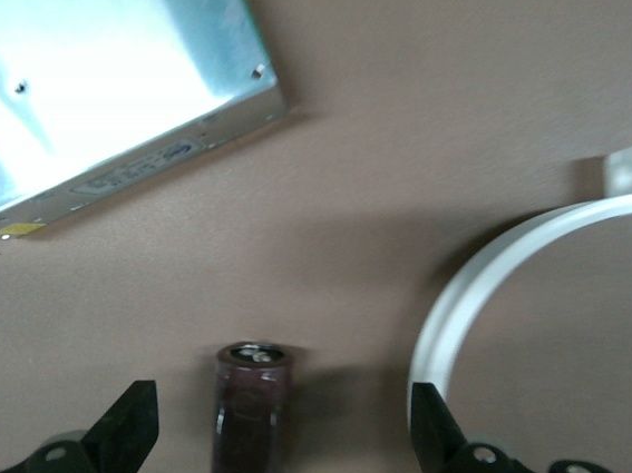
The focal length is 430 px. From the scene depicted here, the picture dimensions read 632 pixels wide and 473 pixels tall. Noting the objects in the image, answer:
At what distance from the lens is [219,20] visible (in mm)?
138

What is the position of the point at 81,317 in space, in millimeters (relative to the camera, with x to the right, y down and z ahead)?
(-100, 35, 182)

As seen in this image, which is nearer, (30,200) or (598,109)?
(30,200)

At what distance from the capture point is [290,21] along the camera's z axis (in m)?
0.176

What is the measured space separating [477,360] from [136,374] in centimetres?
14.4

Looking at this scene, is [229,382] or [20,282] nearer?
[229,382]

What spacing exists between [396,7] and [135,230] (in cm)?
14.1

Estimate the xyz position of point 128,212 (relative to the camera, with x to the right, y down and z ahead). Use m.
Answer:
(-0.078, -0.010, 0.180)

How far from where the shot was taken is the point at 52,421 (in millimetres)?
183

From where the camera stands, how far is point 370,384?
0.179 m

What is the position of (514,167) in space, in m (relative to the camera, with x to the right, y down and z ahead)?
(0.080, -0.028, 0.175)

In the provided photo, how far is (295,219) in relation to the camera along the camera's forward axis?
178mm

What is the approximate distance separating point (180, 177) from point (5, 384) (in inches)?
4.67

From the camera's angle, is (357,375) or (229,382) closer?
(229,382)

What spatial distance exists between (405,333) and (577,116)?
11.2 cm

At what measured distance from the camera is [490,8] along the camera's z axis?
0.173 meters

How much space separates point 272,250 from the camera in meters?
0.179

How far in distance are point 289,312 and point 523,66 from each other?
13.7cm

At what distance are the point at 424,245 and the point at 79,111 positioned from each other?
134 millimetres

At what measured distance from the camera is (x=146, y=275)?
0.180 metres

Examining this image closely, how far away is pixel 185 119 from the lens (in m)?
0.140
